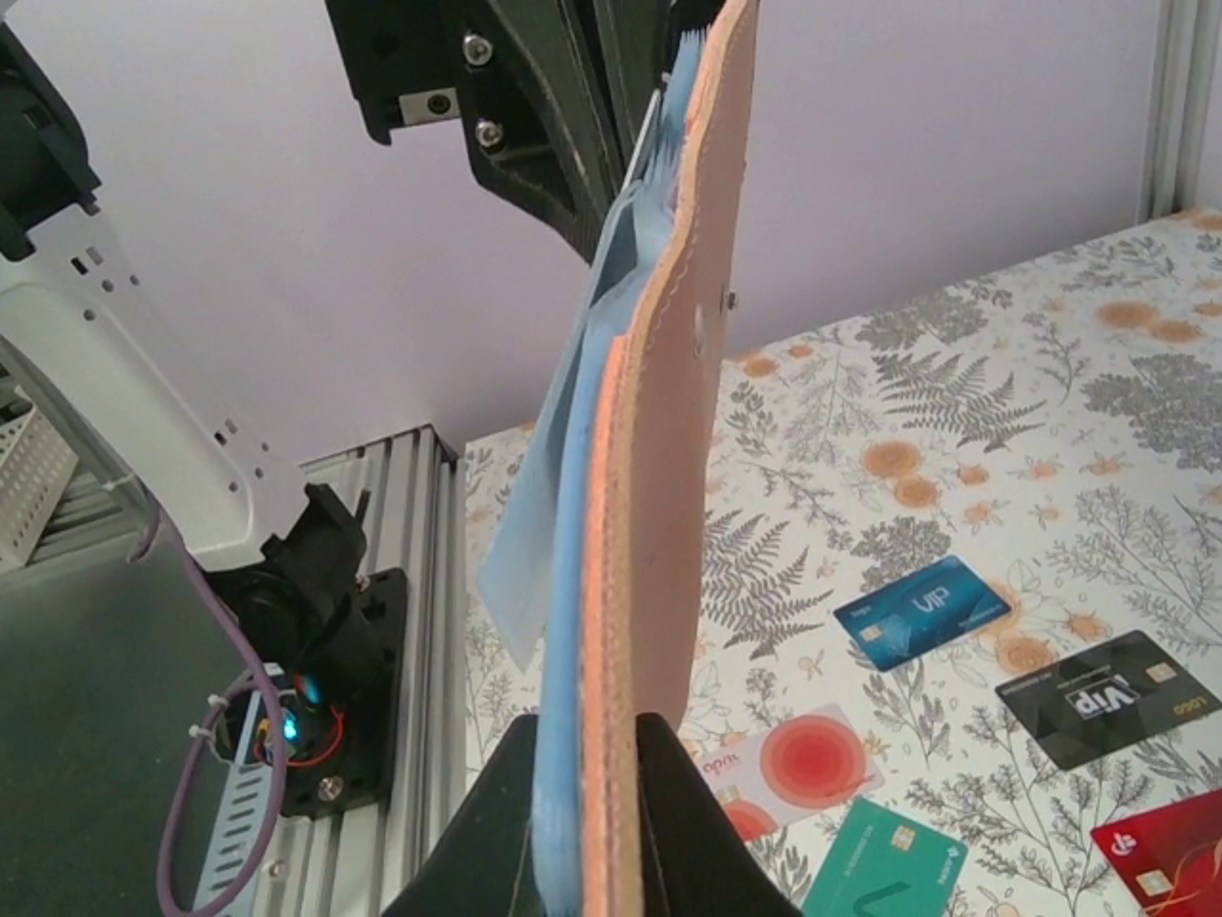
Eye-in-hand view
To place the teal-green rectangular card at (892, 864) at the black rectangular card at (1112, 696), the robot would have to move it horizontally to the right in the image.
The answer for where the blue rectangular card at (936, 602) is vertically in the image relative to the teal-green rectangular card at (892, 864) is up.
